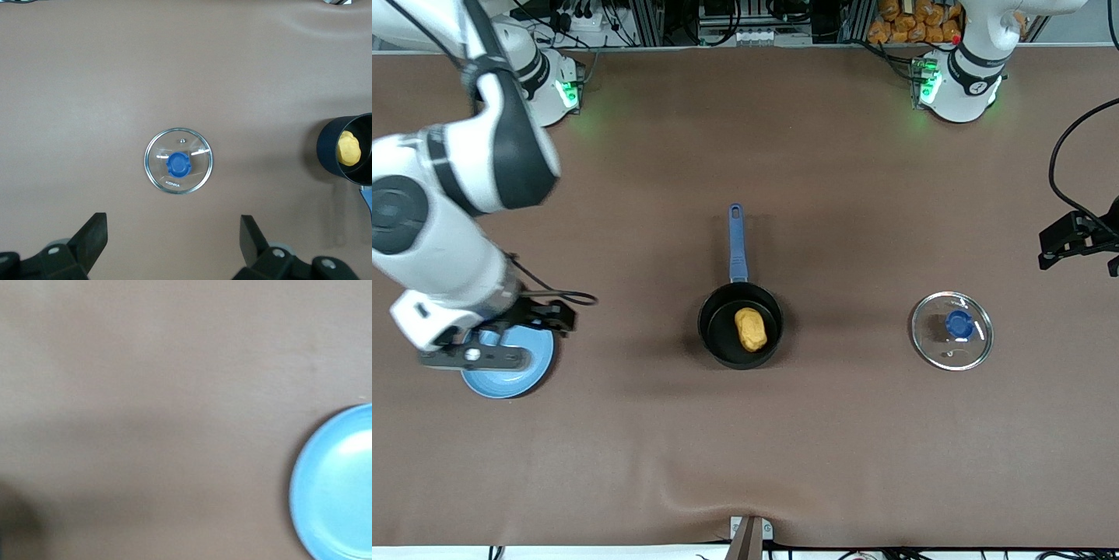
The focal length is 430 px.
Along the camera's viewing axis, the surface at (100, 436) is 0.47 m out.
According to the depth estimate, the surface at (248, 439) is 0.46 m from the camera.
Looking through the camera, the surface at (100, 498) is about 0.47 m away.
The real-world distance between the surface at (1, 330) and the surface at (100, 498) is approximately 0.21 m.
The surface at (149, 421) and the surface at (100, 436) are 0.05 m apart.
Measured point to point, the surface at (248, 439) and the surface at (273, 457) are 0.03 m apart.
